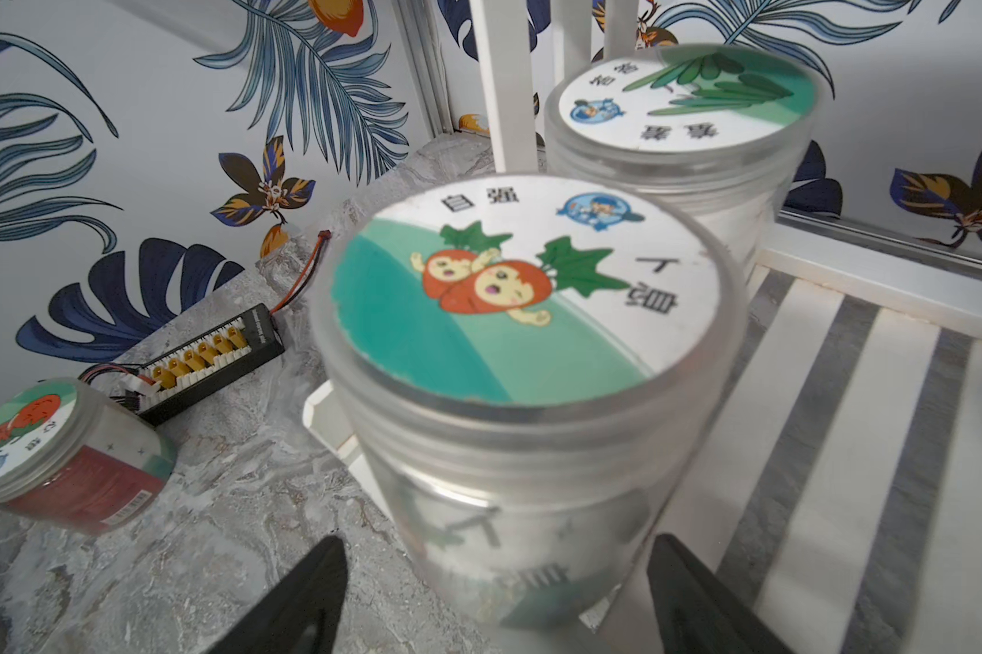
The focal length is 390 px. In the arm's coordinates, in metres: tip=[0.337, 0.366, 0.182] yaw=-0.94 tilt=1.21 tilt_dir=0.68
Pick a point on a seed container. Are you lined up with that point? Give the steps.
Seed container: pixel (522, 287)
Spot straight below the gripper: (543, 648)
Gap right in the picture ≈ 0.010 m (measured parallel to the ground, though from here the point appears left of the landing spot)
Gap up in the picture ≈ 0.035 m
Picture right, in the arm's axes = (cos(yaw), sin(yaw)) = (cos(-0.94), sin(-0.94)) = (0.590, -0.808)
Picture up, in the arm's axes = (-sin(yaw), cos(yaw)) = (0.808, 0.590)
Move = gap right × picture right + gap up × picture up = 0.010 × (0.590, -0.808) + 0.035 × (0.808, 0.590) = (0.034, 0.013) m
New position = tip + move = (0.337, 0.366) + (0.034, 0.013) = (0.371, 0.379) m
Length of the move = √(0.034² + 0.013²) = 0.036 m
Lined up (within 0.02 m)? 0.036 ≥ 0.02, so no
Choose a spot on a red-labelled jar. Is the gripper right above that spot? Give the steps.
Red-labelled jar: pixel (55, 454)
Spot straight below the gripper: (543, 648)
Gap right in the picture ≈ -0.313 m
Gap up in the picture ≈ 0.090 m
Picture right, in the arm's axes = (cos(yaw), sin(yaw)) = (cos(-0.94), sin(-0.94)) = (0.590, -0.808)
Picture up, in the arm's axes = (-sin(yaw), cos(yaw)) = (0.808, 0.590)
Move = gap right × picture right + gap up × picture up = -0.313 × (0.590, -0.808) + 0.090 × (0.808, 0.590) = (-0.112, 0.306) m
New position = tip + move = (0.337, 0.366) + (-0.112, 0.306) = (0.225, 0.672) m
Length of the move = √((-0.112)² + 0.306²) = 0.326 m
Lined up (within 0.02 m)? 0.326 ≥ 0.02, so no
